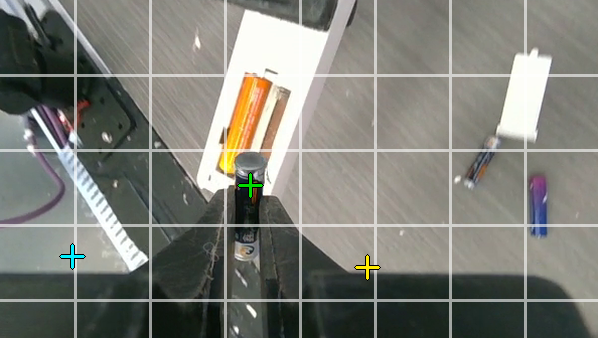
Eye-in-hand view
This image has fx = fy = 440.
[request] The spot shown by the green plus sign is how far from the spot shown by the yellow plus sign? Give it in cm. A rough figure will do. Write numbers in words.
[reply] Twenty-eight centimetres.
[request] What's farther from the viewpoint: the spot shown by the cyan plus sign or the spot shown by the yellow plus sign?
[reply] The spot shown by the cyan plus sign.
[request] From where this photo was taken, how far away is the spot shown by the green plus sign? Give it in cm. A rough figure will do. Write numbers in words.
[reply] Thirteen centimetres.
